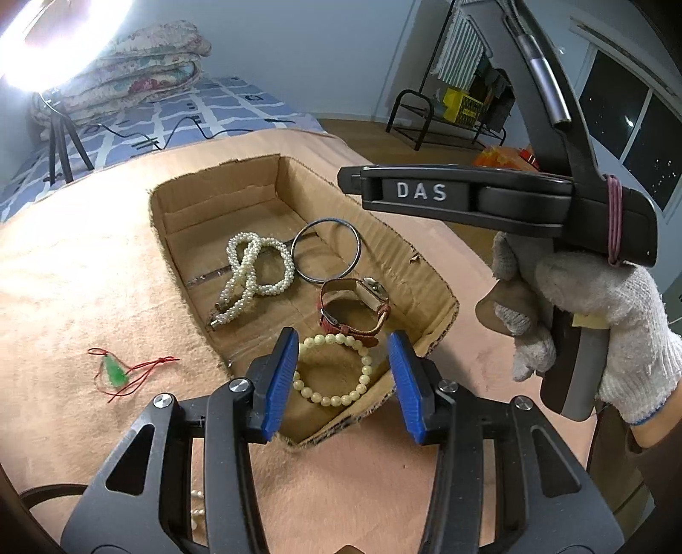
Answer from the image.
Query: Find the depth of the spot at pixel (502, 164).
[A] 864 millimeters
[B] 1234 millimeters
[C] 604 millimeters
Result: [B]
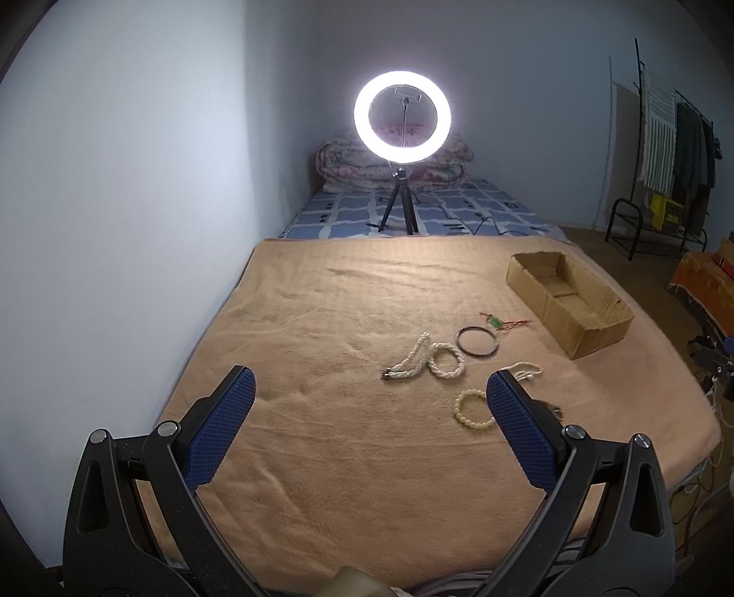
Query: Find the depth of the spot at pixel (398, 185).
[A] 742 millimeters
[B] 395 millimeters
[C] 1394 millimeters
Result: [A]
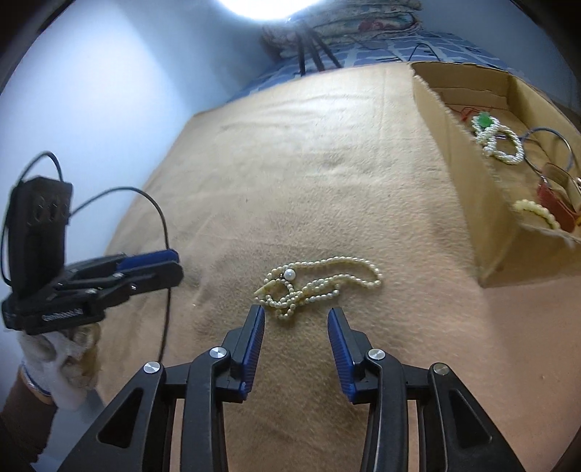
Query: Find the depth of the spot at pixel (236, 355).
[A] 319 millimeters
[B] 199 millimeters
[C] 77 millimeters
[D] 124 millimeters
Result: [C]
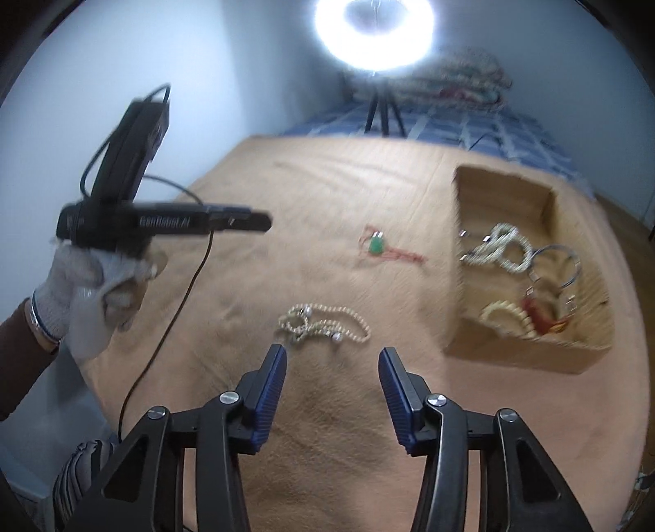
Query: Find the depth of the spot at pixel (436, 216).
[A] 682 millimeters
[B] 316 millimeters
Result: [B]
